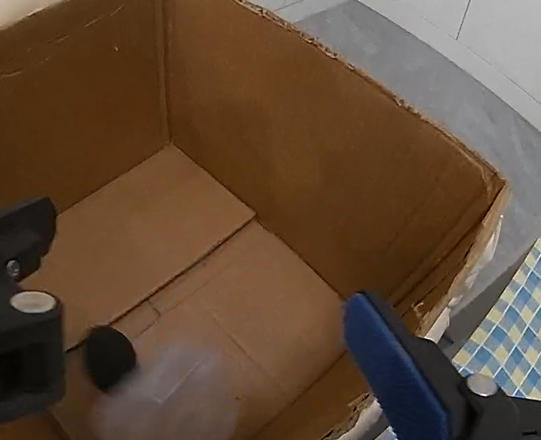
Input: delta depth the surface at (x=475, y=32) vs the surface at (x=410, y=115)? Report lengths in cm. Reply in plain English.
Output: Behind the surface at (x=410, y=115), at a greater camera distance, sits the surface at (x=475, y=32), by 94.5 cm.
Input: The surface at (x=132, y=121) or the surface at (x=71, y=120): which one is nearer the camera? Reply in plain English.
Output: For the surface at (x=132, y=121) versus the surface at (x=71, y=120), closer to the camera is the surface at (x=71, y=120).
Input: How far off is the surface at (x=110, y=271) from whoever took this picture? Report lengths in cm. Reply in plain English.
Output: Looking through the camera, the surface at (x=110, y=271) is about 38.7 cm away.
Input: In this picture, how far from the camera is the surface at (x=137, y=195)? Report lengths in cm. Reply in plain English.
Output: The distance from the camera to the surface at (x=137, y=195) is 43.5 cm.
